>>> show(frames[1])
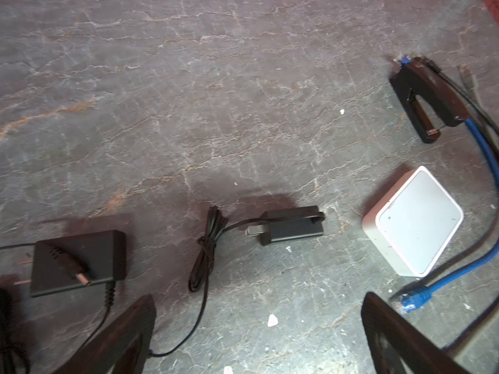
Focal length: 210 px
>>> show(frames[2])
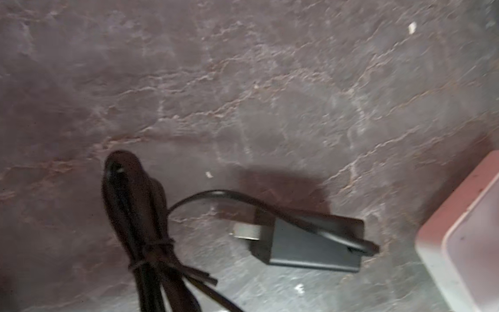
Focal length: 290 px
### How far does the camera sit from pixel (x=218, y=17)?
Approximately 172mm

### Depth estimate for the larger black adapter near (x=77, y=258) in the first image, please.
Approximately 152mm

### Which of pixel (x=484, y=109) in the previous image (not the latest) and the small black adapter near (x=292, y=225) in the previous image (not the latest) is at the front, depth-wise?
The small black adapter near (x=292, y=225) in the previous image (not the latest)

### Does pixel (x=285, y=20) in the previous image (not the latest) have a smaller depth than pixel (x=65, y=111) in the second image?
No

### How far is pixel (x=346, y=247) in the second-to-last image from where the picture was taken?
Approximately 215mm

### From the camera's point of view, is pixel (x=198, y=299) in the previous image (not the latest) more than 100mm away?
Yes

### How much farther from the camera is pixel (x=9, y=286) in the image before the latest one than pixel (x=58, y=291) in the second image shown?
27mm

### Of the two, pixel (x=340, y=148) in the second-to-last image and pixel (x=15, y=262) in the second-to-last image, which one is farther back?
Pixel (x=340, y=148) in the second-to-last image

